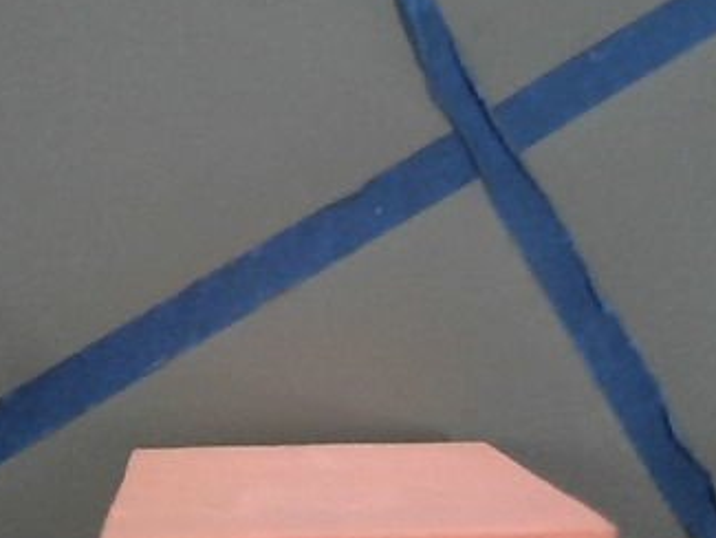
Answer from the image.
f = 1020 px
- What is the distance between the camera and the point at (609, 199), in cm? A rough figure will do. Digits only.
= 19
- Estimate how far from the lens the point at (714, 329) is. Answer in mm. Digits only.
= 198
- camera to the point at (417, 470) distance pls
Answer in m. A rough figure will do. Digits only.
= 0.16
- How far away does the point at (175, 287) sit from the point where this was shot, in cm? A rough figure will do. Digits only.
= 18
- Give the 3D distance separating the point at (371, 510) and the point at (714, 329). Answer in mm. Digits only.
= 93
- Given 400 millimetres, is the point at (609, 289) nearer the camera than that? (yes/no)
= Yes
